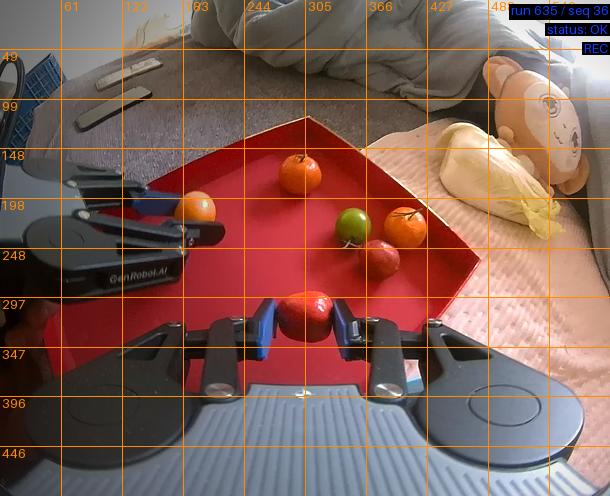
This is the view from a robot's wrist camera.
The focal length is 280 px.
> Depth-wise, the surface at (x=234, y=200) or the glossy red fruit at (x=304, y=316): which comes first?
the glossy red fruit at (x=304, y=316)
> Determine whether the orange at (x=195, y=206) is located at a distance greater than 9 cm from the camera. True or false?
true
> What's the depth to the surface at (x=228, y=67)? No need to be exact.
48 cm
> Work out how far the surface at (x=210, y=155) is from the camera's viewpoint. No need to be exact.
26 cm
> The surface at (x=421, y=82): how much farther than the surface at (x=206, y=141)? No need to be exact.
8 cm
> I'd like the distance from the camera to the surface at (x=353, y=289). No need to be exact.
23 cm
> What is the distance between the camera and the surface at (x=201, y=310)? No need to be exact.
20 cm
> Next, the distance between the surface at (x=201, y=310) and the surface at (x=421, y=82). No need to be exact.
47 cm
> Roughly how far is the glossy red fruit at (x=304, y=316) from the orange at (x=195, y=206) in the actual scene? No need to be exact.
12 cm
